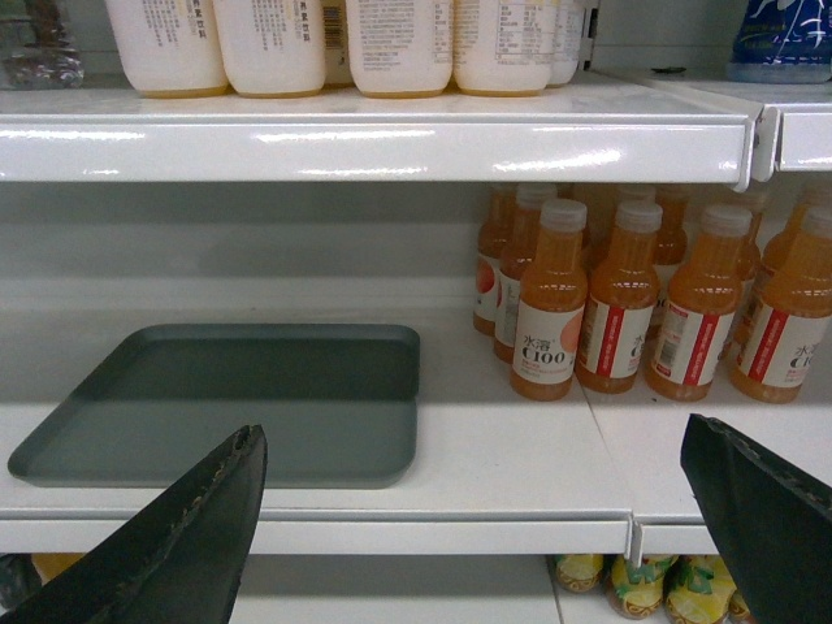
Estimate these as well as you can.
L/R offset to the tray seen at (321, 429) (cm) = left by 10.9
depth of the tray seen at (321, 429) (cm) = 47.8
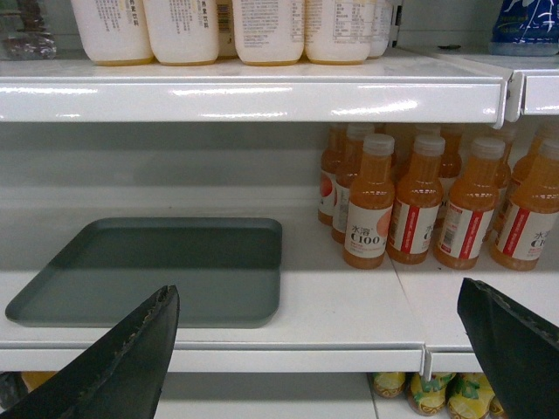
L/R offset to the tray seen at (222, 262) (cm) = left by 11.1
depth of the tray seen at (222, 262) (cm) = 53.3
